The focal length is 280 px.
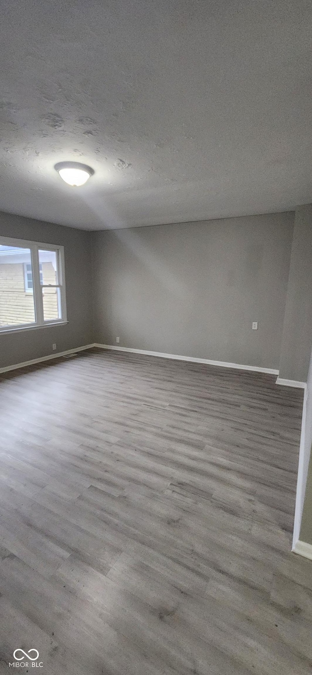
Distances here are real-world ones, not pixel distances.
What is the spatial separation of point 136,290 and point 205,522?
431 centimetres

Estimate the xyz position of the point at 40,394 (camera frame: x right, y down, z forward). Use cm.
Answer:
(-147, 73, 354)

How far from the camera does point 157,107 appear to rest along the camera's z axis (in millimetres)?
1611

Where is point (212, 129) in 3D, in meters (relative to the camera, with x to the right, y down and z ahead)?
(0.37, -1.37, 1.83)

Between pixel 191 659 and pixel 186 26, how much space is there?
8.08 feet

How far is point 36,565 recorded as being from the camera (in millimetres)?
1425

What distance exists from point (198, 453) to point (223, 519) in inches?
26.3

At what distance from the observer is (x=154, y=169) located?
2.51m

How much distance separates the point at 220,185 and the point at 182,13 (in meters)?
1.98

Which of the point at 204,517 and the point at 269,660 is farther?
the point at 204,517

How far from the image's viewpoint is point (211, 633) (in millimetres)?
1146

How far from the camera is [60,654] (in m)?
1.08

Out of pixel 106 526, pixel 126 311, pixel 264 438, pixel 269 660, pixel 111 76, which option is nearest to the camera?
pixel 269 660

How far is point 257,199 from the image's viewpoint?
3.41 m

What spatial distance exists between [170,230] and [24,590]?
485 cm

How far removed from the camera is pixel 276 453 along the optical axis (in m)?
2.38

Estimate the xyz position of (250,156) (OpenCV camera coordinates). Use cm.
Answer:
(75, -144, 220)

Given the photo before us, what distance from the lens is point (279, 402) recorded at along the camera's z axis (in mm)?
3383

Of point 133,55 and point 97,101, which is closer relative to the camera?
point 133,55

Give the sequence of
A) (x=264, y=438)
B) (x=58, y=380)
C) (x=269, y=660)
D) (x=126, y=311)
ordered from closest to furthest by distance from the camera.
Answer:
(x=269, y=660) → (x=264, y=438) → (x=58, y=380) → (x=126, y=311)

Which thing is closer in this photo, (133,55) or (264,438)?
(133,55)

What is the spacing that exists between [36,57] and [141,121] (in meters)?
0.67

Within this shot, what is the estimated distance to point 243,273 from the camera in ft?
14.5
